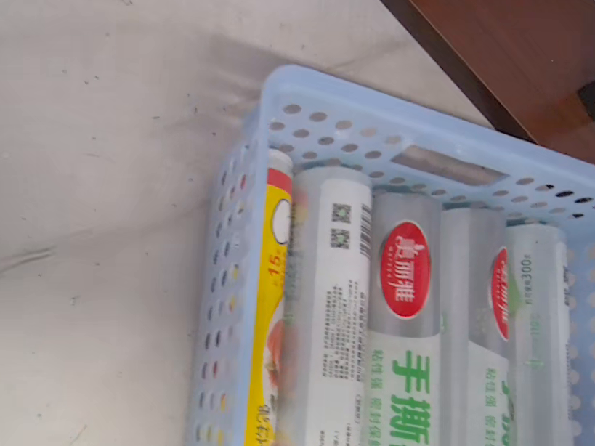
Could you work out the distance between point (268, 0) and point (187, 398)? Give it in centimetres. 25.7 cm.
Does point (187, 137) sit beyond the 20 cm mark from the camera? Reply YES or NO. YES.
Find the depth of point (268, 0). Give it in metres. 0.366 m.
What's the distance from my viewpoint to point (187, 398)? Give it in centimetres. 26.0 cm.
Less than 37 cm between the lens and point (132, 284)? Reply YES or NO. YES.
